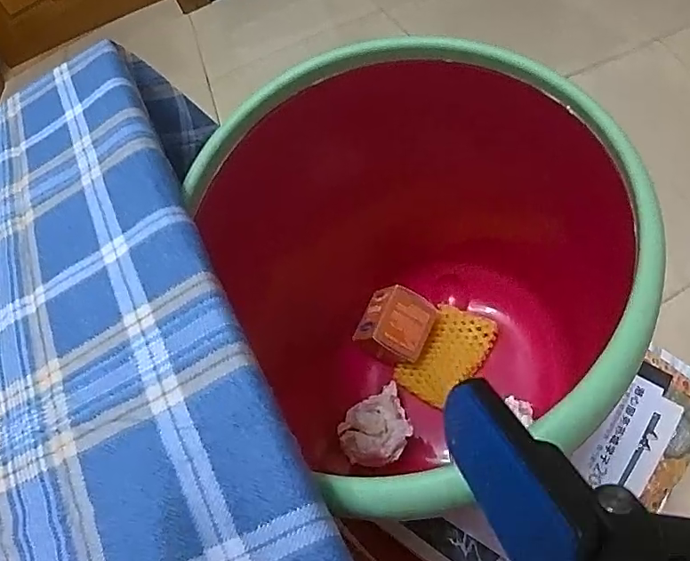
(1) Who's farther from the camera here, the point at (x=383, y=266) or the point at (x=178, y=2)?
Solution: The point at (x=178, y=2)
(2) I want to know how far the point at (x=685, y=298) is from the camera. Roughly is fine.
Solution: 71cm
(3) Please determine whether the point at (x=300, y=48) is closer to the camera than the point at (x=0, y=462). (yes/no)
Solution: No
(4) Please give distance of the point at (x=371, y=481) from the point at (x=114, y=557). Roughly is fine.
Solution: 9cm
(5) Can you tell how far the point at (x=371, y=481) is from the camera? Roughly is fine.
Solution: 18cm
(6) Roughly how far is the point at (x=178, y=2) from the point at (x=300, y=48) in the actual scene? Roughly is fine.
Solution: 59cm
